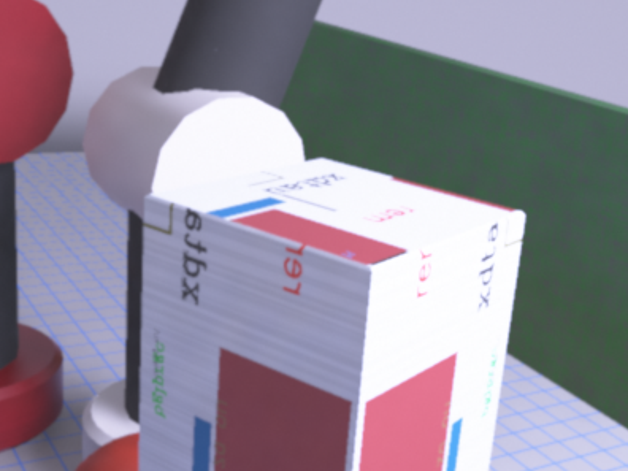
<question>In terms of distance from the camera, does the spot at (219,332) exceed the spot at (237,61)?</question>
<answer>No.</answer>
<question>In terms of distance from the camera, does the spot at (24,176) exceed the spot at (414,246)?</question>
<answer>Yes.</answer>
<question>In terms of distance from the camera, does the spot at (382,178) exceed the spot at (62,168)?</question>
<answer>No.</answer>
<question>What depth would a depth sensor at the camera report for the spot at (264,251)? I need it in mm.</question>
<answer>233</answer>
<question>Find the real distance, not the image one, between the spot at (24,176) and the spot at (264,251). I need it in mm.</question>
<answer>804</answer>
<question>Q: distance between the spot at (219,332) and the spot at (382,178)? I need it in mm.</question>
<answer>72</answer>
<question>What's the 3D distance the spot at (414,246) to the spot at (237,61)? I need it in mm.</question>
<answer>214</answer>
